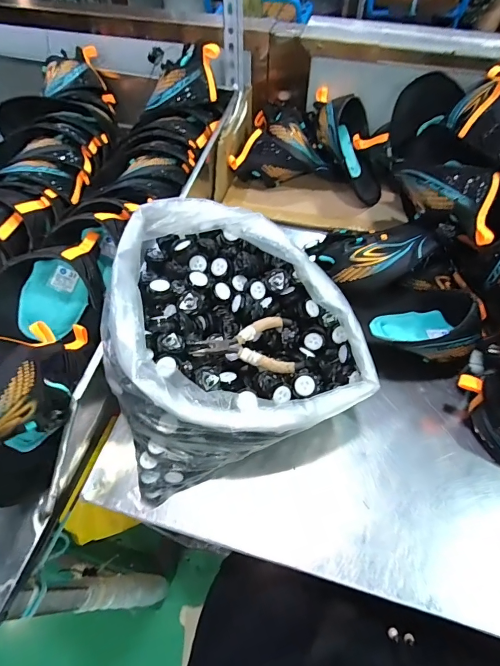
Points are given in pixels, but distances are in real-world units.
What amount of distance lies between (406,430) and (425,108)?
19.68 inches

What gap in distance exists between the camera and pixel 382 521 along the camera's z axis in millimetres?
424

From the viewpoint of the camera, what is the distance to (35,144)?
0.620 m

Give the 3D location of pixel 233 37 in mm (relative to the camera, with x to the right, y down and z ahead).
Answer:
(-27, -471, 642)

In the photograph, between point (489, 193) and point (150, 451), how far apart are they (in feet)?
1.623

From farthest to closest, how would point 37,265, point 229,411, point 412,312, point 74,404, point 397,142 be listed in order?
point 397,142 > point 412,312 > point 37,265 > point 74,404 > point 229,411

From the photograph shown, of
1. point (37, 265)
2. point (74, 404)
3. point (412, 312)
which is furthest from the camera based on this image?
point (412, 312)

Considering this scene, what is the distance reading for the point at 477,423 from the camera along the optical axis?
0.459m

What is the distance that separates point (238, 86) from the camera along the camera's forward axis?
2.264 feet

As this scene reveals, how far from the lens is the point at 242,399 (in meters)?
0.368

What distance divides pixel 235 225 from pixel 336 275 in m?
0.152

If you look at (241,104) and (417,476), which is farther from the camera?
(241,104)

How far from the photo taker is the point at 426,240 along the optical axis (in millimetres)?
512

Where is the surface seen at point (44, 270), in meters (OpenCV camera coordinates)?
(-0.258, -0.078, 0.495)

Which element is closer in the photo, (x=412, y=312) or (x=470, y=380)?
(x=470, y=380)

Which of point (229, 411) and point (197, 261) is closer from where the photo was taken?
point (229, 411)

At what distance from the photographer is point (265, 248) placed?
1.469 feet

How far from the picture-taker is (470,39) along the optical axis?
24.08 inches

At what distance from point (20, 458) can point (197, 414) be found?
0.235 metres

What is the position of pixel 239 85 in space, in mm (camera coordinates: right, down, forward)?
(-18, -424, 689)

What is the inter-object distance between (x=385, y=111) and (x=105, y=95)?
518 mm

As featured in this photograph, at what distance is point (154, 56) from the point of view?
2.211 ft

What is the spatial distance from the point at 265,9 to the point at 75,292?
5.638 feet
